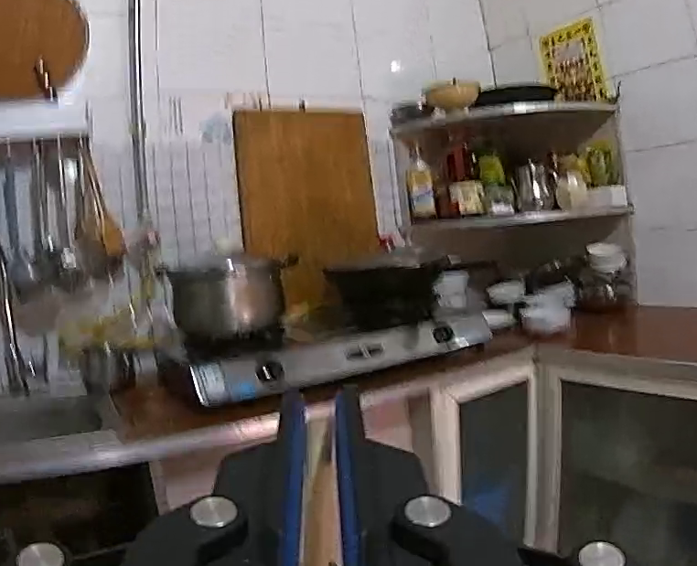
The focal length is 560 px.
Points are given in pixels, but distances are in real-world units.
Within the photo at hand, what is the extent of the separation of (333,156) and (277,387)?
2.848 feet

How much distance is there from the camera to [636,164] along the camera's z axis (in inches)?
63.37

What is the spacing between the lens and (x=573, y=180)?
1610 millimetres

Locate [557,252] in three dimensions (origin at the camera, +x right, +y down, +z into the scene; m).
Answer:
(0.718, -0.098, 1.843)

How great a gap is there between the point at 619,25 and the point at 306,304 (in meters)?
1.347

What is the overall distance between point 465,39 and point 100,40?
4.430ft

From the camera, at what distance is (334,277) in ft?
4.539

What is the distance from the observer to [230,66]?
1535 mm

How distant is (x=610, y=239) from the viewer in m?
1.717

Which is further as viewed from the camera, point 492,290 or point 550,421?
point 492,290

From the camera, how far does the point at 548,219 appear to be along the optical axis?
1.660 meters

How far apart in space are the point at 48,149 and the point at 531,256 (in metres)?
1.571

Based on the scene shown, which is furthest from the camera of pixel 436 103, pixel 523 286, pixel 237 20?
pixel 523 286

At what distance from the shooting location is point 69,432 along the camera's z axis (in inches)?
36.19

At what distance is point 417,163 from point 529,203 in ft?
1.318

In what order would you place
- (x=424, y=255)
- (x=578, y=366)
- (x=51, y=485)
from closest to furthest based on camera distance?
1. (x=51, y=485)
2. (x=578, y=366)
3. (x=424, y=255)

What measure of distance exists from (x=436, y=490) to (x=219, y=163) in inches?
40.51

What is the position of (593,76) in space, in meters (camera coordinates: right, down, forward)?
(0.834, -0.683, 1.683)

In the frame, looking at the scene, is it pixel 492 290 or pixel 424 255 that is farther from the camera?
pixel 492 290

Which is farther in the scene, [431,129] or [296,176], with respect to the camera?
[431,129]

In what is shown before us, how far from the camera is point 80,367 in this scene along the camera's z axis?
127.6 cm

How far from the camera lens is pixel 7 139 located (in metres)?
1.152

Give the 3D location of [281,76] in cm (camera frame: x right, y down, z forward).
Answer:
(-20.0, -62.5, 161.9)
